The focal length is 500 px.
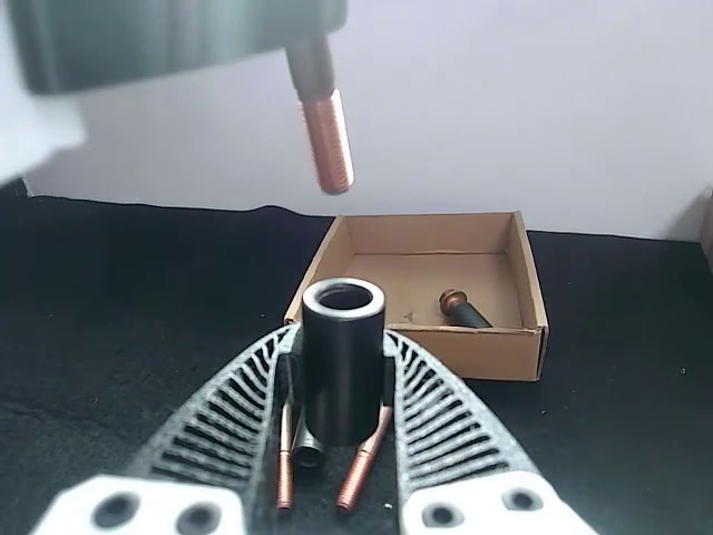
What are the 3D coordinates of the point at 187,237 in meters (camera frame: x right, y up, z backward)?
(-0.174, 0.024, -0.539)

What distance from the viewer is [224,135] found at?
51.8cm

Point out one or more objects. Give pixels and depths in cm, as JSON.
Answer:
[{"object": "cardboard box", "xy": [523, 340], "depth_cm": 29.1}, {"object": "black sleeve", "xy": [344, 369], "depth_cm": 11.7}, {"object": "white wall", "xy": [535, 101], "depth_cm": 40.7}]

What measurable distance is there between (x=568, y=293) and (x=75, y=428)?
1.173 feet

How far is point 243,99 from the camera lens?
49.1 cm

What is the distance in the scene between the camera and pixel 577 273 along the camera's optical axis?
1.352 feet

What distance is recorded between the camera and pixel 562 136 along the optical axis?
0.413 m

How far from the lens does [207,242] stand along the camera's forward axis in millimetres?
526

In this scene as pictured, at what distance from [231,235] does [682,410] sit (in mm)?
413

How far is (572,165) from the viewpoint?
1.385 feet

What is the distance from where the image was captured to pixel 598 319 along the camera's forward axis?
35.8cm

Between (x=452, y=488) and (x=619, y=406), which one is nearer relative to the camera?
(x=452, y=488)

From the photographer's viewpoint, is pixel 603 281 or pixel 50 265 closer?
pixel 603 281

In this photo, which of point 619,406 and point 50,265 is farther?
point 50,265

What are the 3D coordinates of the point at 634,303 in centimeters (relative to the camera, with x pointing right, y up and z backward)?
(20.4, -3.1, -36.8)

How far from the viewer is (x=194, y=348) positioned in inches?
15.22

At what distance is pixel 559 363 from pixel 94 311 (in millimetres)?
372

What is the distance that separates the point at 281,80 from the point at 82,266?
0.268 m
